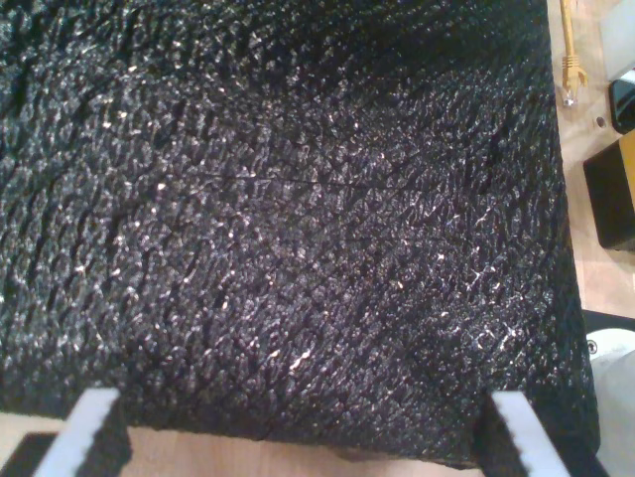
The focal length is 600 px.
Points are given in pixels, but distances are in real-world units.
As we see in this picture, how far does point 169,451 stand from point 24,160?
0.151m

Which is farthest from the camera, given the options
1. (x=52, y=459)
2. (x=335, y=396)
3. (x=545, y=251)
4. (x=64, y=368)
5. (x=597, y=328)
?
(x=597, y=328)

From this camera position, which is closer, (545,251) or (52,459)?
(52,459)

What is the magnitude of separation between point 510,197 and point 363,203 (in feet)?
0.271

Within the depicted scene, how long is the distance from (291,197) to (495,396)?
0.151 meters

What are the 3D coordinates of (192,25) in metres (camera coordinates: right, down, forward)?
(-0.058, -0.100, 0.280)

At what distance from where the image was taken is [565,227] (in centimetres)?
31.2

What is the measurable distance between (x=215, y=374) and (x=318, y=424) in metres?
0.044

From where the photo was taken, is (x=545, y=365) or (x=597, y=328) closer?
(x=545, y=365)

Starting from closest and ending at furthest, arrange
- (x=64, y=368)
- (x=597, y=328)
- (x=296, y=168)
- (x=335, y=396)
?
1. (x=64, y=368)
2. (x=335, y=396)
3. (x=296, y=168)
4. (x=597, y=328)

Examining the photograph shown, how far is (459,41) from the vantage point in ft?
1.107

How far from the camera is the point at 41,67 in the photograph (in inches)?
9.69

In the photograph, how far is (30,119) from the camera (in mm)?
237

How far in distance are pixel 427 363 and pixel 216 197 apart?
11.0 cm

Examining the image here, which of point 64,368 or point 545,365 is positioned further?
point 545,365

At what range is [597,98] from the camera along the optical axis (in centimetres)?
47.2

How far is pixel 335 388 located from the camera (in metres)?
0.235

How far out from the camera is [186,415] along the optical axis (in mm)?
221

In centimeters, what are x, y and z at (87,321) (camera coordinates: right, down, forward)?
(-8.3, 2.8, 21.8)

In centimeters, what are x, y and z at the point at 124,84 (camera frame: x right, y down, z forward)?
(-8.1, -6.6, 25.5)

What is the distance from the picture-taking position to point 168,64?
266 millimetres

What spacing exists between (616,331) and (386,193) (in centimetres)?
21.2

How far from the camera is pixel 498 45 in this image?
1.145 ft
